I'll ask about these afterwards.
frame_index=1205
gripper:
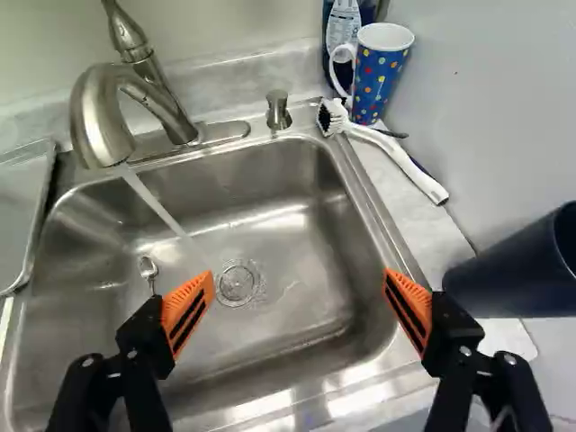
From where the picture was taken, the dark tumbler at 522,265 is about 17.8 centimeters away.
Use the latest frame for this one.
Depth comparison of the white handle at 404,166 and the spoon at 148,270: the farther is the spoon.
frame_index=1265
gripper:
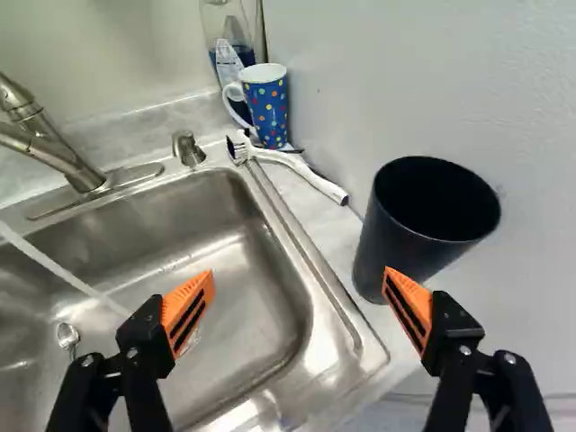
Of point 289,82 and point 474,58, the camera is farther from point 289,82.
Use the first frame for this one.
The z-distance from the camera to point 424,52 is 32.9 centimeters.
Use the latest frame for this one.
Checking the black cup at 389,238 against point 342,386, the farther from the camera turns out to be point 342,386.
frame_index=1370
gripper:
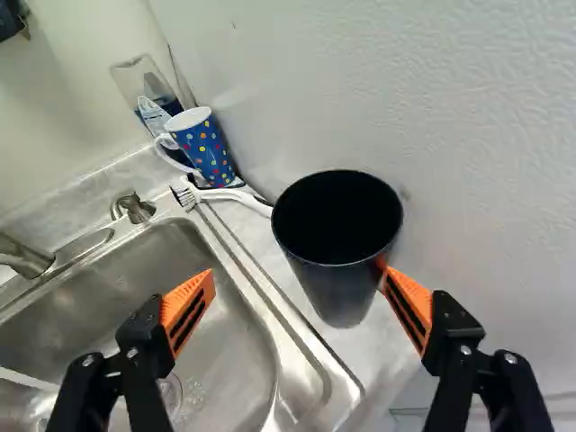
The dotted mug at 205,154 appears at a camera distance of 41.4 centimeters.
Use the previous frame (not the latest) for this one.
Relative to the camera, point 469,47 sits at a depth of 14.9 centimeters.
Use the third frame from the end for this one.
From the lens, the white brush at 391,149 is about 39.3 centimeters away.
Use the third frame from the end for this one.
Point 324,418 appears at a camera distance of 24.2 centimeters.
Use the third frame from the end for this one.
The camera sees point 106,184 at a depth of 41.9 centimeters.
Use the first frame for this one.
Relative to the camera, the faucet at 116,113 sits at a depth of 19.9 centimeters.
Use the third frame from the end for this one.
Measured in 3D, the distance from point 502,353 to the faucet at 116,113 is 33.3 centimeters.
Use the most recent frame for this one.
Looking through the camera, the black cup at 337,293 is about 15.9 centimeters away.
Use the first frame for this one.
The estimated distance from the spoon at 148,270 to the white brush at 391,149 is 60.4 centimeters.
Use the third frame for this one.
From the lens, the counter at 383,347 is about 23.6 centimeters away.
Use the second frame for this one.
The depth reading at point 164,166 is 46.6 centimeters.
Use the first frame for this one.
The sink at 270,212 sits 58.5 centimeters from the camera.
